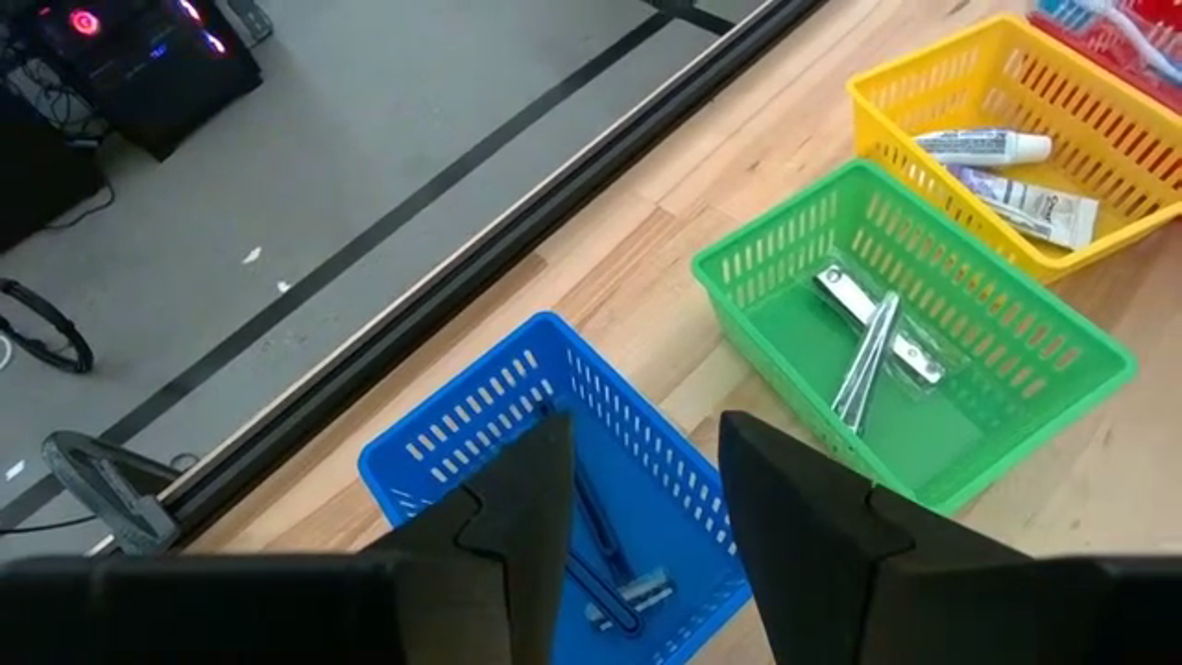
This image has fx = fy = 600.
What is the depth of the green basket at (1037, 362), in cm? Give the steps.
Actual size ≈ 15.1 cm
Edges: (745, 227), (1037, 444)
Size in the image = √((1037 - 745)² + (444 - 227)²) = 364 px
Distance from the camera = focal length · actual size / size in the image = 600 · 15.1 / 364 = 24.9 cm
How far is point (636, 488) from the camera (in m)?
0.292
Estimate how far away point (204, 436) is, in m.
1.343
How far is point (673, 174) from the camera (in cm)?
39.8
